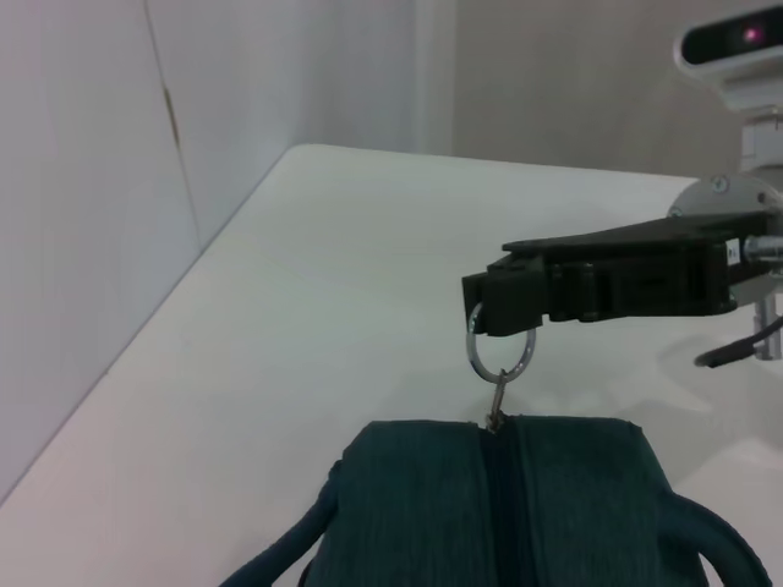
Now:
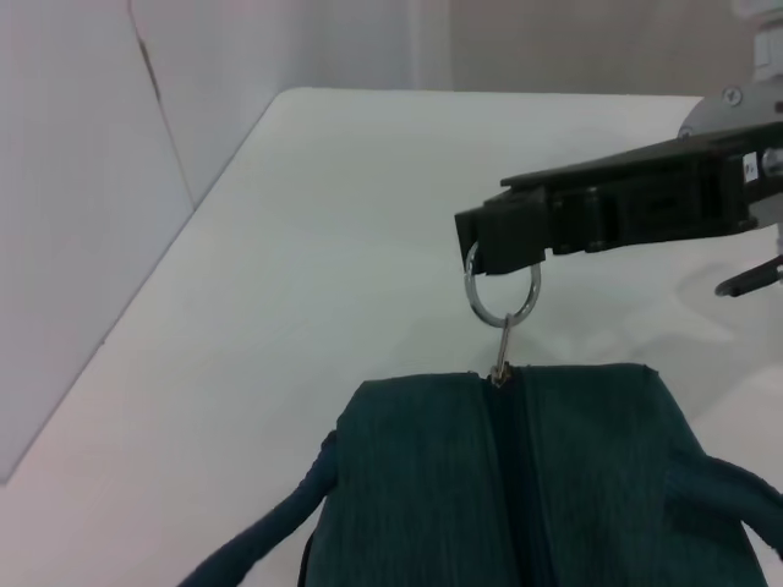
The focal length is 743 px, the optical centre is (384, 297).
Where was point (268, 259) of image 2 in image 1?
[270, 304]
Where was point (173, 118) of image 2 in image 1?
[190, 164]
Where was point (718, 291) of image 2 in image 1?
[697, 362]
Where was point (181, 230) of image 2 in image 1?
[188, 271]
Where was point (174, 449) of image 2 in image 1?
[167, 482]
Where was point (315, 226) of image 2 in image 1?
[317, 275]
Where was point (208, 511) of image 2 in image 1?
[197, 545]
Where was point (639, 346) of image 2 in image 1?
[622, 410]
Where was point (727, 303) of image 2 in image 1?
[705, 374]
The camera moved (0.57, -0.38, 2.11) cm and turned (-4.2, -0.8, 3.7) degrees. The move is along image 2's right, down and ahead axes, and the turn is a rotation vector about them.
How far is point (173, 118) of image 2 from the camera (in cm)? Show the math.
Same point in image 1: (190, 164)
Lens distortion: small
Without the rotation = (190, 164) rotated by (4.2, 0.8, -3.7) degrees = (188, 120)
Disparity in x = 188 - 173 = 15 px
Pixels from centre = 188 - 384 = -196 px
Depth = (focal length * move right - pixels from centre * move ahead) / disparity = (743 * 0.57 - (-196) * 2.11) / 15 = (423.51 - (-413.56)) / 15 = 837.07 / 15 = 55.8 cm
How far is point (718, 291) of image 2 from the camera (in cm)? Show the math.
Same point in image 1: (697, 362)
Lens distortion: small
Without the rotation = (697, 362) rotated by (4.2, 0.8, -3.7) degrees = (710, 287)
Disparity in x = 710 - 718 = -8 px, too small to triangulate
Depth by eye ≈ 48.7 cm
